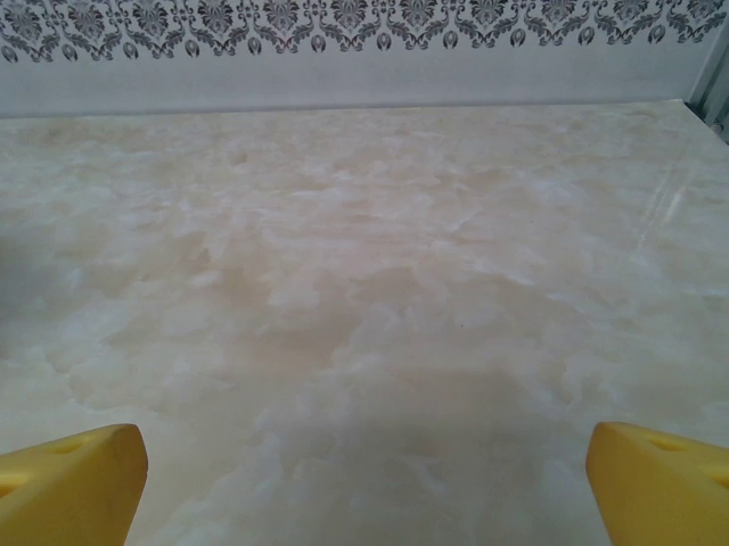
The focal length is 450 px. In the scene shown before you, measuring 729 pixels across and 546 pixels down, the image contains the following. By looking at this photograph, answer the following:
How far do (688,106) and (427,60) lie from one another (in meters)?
0.249

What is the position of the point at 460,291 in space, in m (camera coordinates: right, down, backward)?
(0.051, 0.007, -0.240)

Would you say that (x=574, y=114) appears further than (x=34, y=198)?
Yes

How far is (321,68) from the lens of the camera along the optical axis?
1.382 feet

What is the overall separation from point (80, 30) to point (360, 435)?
45.0 centimetres

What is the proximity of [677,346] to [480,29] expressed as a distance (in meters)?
0.316

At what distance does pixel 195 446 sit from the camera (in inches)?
7.28

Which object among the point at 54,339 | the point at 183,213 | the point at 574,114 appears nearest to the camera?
the point at 54,339

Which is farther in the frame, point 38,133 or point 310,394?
point 38,133

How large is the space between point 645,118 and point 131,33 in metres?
0.458

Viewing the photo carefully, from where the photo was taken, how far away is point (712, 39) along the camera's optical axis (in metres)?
0.390

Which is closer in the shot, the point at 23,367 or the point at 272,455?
the point at 272,455

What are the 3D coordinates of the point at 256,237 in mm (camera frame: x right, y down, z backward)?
(-67, -25, -279)

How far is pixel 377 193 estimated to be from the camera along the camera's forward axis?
307 mm

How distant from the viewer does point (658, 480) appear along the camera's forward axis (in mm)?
73

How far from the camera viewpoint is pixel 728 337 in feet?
0.695

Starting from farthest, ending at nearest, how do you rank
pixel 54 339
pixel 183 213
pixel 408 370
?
pixel 183 213, pixel 54 339, pixel 408 370

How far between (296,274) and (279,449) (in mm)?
102

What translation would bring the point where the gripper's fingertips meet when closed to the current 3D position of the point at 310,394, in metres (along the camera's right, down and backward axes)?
(-0.025, 0.017, -0.107)

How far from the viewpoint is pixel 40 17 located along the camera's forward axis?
1.319ft

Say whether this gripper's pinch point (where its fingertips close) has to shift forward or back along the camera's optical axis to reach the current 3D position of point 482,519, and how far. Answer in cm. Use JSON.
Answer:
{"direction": "forward", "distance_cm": 6.7}

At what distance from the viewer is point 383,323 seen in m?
0.227

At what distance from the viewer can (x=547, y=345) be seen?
0.699ft

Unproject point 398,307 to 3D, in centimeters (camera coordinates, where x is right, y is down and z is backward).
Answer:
(1.7, 1.6, -23.4)

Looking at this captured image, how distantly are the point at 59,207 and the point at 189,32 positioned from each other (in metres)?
0.205

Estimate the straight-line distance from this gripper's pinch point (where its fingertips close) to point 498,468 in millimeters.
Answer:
103

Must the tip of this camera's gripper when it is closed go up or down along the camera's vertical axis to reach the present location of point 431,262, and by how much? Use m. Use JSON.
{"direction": "up", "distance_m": 0.044}
